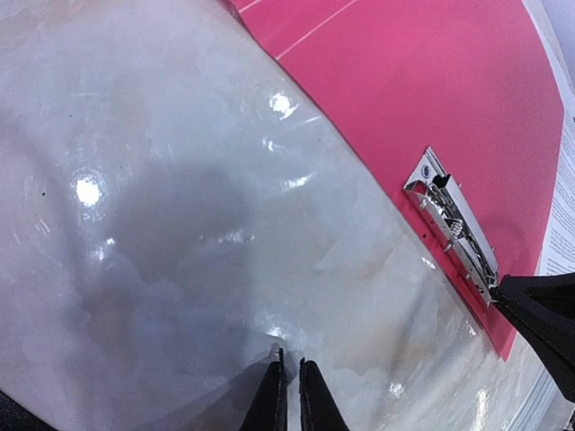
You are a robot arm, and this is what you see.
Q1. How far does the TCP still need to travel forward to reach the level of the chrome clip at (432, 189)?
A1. About 2.1 inches.

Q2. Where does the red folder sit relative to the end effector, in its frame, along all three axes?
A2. Right 3.4 inches; up 3.6 inches; forward 3.9 inches.

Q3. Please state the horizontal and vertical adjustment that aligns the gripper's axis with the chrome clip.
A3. Right 2.4 inches; up 1.7 inches.

